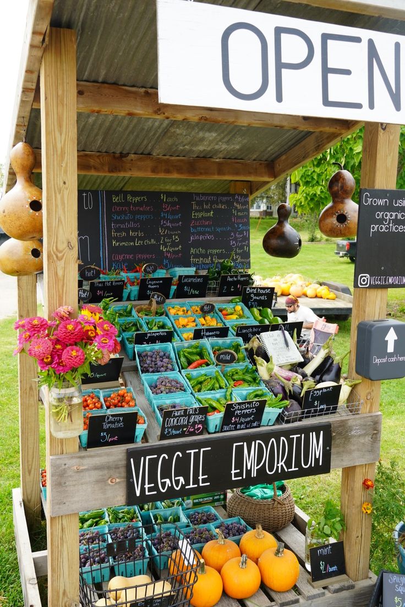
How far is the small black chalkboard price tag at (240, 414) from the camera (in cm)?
271.1
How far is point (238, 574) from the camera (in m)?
2.865
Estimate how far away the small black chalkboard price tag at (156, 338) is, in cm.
340.8
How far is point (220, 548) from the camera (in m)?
3.031
